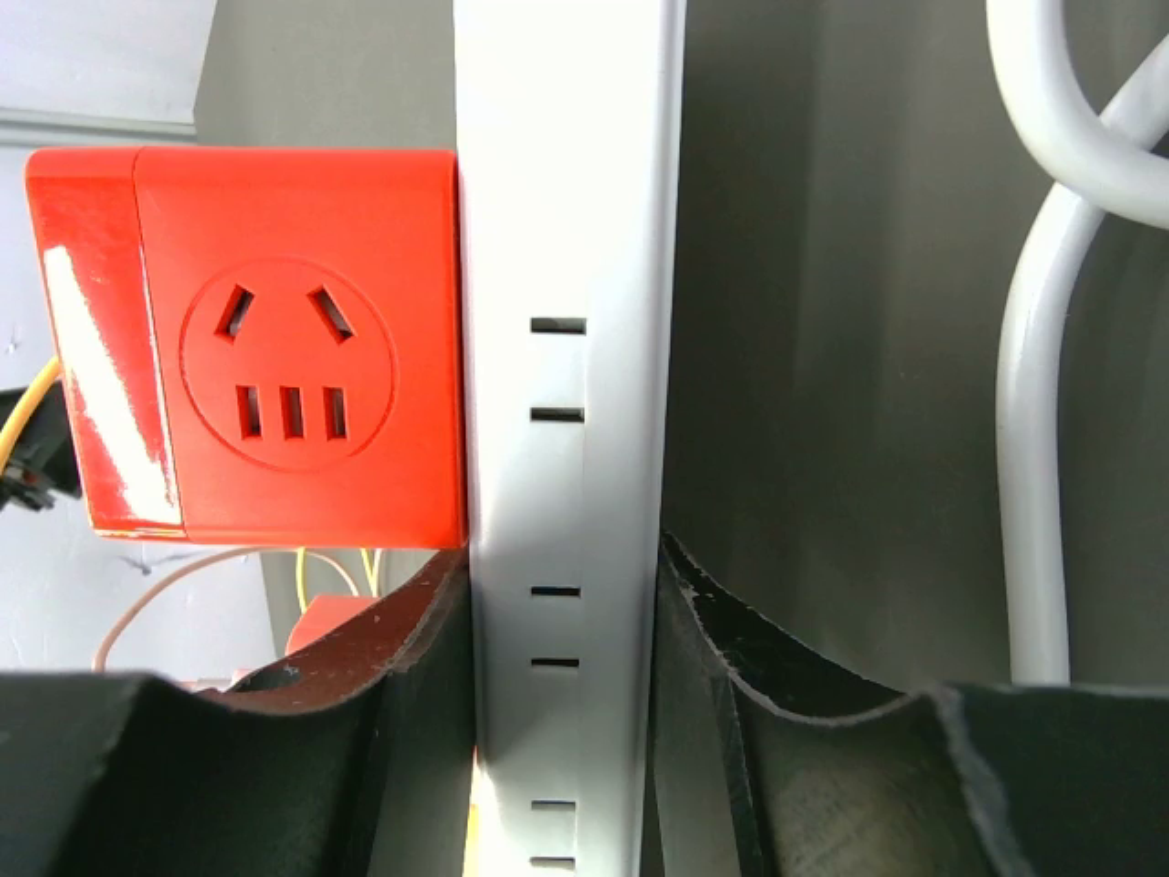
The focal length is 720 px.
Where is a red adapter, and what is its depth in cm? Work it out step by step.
Pixel: (252, 302)
Edge pixels: (57, 348), (459, 348)
Size in pixels = 459 − 57 = 402 px
Real size ≈ 6.0 cm
Distance from the camera = focal length × real size ÷ size in pixels = 720 × 6.0 ÷ 402 = 10.7 cm
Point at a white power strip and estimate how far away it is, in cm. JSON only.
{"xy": [570, 83], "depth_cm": 9.2}
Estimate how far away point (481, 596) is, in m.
0.12
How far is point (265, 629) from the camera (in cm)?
86.4
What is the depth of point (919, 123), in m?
0.11
